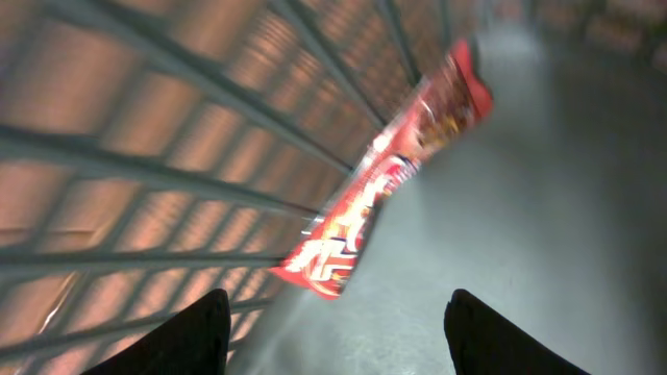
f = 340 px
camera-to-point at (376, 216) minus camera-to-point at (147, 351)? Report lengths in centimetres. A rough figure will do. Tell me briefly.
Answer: Roughly 18 centimeters farther from the camera.
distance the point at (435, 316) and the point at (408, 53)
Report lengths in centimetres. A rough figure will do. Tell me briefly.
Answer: About 16 centimeters apart.
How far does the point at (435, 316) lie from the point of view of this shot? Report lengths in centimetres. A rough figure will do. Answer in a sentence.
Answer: I'd say 22 centimeters.
